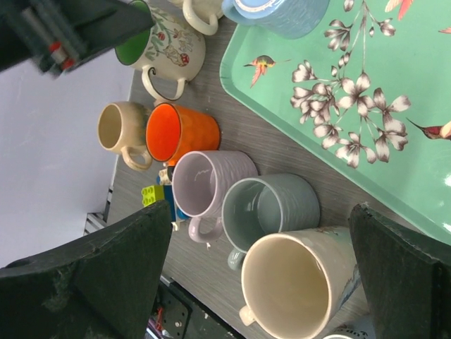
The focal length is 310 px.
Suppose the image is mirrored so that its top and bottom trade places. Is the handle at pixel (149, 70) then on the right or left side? left
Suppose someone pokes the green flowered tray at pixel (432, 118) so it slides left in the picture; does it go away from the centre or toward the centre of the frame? toward the centre
